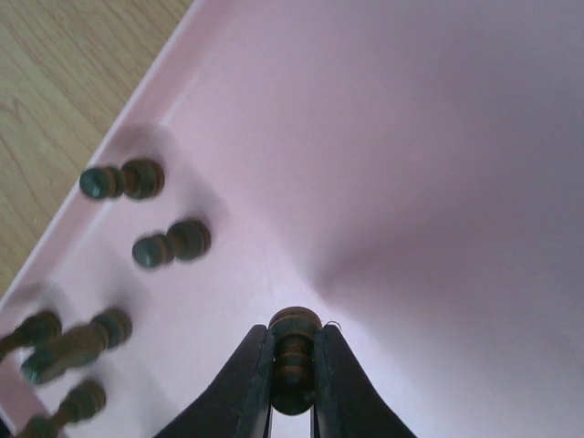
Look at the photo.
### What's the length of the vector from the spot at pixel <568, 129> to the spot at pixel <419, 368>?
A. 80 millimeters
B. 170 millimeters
A

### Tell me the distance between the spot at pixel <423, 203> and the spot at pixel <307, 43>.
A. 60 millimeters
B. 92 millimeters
A

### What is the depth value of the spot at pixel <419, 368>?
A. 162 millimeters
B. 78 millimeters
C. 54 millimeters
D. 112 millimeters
D

